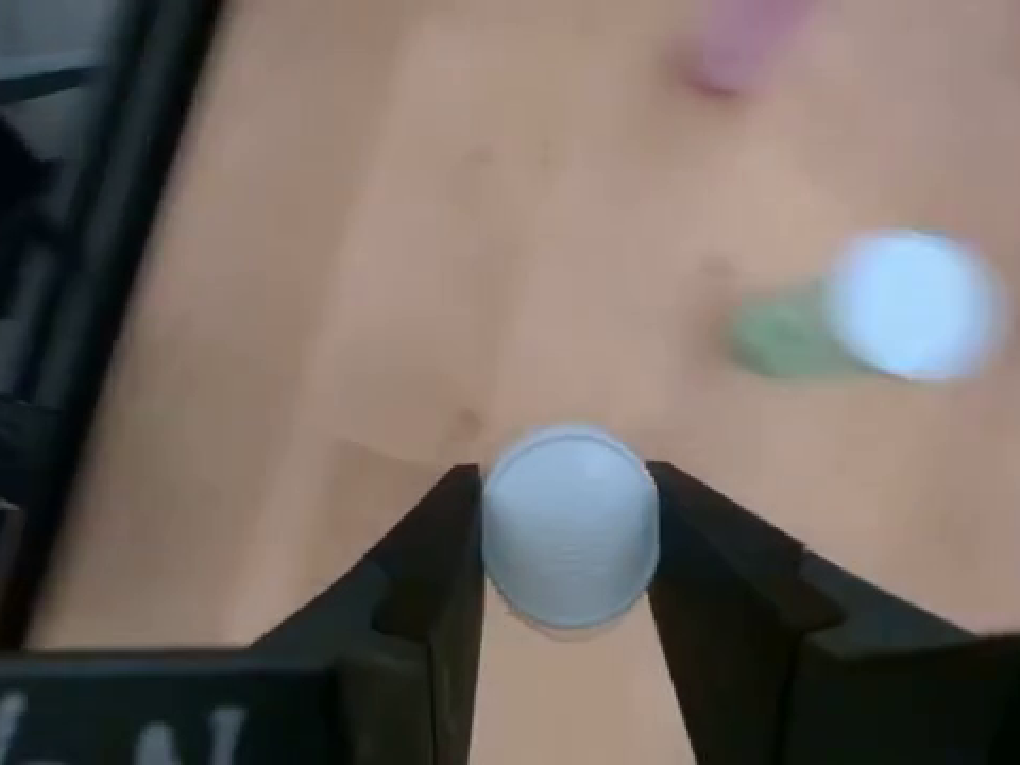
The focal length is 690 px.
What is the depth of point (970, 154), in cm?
18.3
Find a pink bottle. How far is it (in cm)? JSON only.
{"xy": [746, 43], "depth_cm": 18.2}
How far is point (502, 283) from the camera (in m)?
0.180
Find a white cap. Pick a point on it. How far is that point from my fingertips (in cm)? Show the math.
Where the fingertips would meet: at (568, 499), depth ≈ 10.9 cm
White cap: at (572, 496), depth ≈ 9.9 cm
Ahead = object depth - fingertip depth = 9.9 - 10.9 = -1.0 cm
Right of the fingertips ≈ 0.0 cm
Down from the fingertips ≈ -0.2 cm
Distance = sqrt(ahead^2 + right^2 + down^2) = sqrt((-1.0)^2 + 0.0^2 + (-0.2)^2) = 1.0 cm
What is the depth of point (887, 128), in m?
0.183
